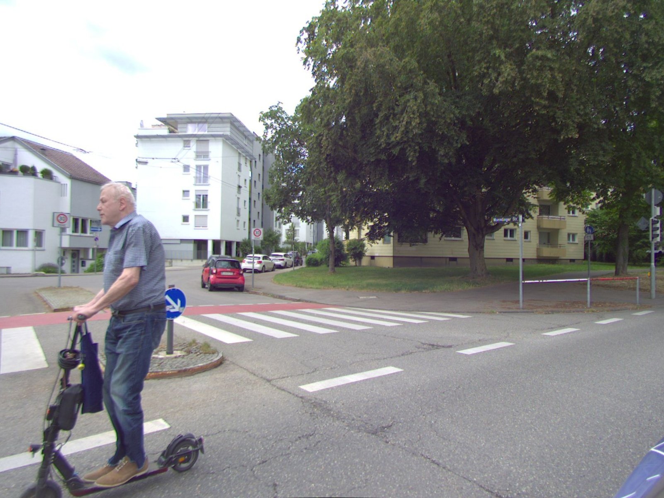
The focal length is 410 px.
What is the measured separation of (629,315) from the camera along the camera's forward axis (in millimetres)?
11432

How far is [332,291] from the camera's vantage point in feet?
59.4

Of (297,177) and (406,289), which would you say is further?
(297,177)

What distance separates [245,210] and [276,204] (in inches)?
1174

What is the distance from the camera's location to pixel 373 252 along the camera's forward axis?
35.0 m

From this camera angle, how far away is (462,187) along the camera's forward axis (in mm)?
17337

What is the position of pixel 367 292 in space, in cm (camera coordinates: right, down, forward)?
(151, 177, 1741)

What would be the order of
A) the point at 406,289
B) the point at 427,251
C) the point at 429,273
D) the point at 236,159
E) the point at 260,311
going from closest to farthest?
the point at 260,311 → the point at 406,289 → the point at 429,273 → the point at 427,251 → the point at 236,159

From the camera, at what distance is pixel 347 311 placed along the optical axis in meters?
11.9

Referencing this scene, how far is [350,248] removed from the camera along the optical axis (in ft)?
115

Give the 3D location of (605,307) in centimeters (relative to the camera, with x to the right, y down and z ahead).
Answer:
(875, 181, 1320)

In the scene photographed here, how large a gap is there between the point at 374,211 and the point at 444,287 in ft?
19.5

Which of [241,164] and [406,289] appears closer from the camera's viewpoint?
[406,289]

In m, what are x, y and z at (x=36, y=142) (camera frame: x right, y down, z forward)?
(-26.30, -9.16, 36.60)

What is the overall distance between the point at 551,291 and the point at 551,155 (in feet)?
18.3

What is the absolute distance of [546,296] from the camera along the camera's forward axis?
52.2 feet

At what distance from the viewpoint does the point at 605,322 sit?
10.1 metres

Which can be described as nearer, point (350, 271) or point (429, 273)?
point (429, 273)

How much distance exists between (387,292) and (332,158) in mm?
5929

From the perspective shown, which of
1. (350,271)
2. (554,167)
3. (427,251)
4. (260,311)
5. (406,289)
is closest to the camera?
(260,311)

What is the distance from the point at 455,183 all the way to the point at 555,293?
6.18 metres

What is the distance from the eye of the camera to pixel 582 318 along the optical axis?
10.8m

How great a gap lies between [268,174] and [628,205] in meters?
21.8
